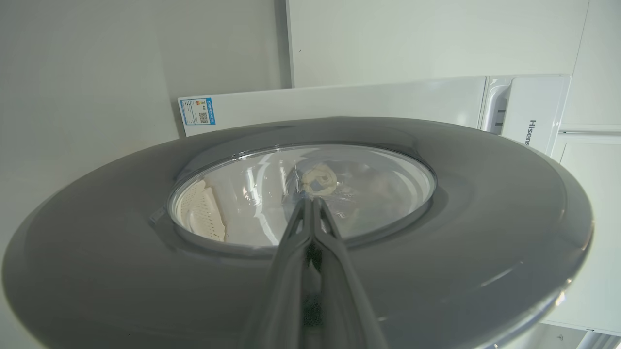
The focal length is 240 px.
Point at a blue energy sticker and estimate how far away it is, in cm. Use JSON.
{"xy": [197, 108], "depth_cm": 58.9}
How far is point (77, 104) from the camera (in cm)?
40.6
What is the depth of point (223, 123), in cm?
57.1
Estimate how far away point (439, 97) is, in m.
0.380
